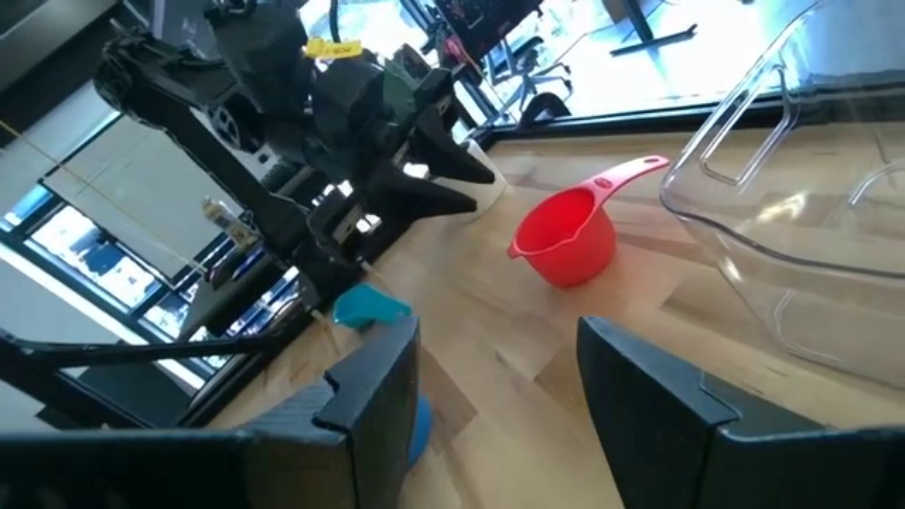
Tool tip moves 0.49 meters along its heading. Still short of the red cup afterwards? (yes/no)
No.
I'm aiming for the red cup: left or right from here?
right
